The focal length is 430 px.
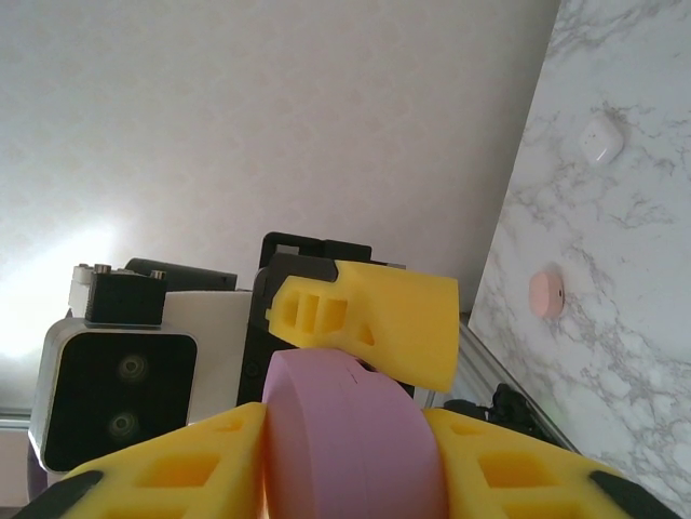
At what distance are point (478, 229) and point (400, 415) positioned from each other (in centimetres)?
74.9

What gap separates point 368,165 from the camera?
711 millimetres

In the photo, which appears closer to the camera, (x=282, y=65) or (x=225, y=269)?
(x=282, y=65)

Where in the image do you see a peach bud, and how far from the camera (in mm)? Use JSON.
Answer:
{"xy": [547, 293], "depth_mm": 529}

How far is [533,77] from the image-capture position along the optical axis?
71.1cm

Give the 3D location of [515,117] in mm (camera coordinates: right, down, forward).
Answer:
(292, -250, 728)

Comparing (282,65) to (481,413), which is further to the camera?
(282,65)

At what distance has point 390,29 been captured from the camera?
65.2 centimetres

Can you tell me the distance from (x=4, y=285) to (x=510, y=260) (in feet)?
2.629

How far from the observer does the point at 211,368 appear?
0.158m

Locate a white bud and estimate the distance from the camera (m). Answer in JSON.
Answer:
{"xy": [601, 140], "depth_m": 0.480}

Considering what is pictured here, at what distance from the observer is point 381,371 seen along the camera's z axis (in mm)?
91

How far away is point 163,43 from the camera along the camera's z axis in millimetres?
602

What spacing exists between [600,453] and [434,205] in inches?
17.49

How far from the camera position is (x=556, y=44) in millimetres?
612

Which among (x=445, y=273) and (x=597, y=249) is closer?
(x=597, y=249)

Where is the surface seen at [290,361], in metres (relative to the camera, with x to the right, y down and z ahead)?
(-0.011, 0.020, 0.086)

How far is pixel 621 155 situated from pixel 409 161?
32.3 cm

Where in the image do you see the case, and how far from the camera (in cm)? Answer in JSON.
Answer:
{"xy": [346, 434], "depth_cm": 7.0}

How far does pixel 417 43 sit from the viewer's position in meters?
0.666
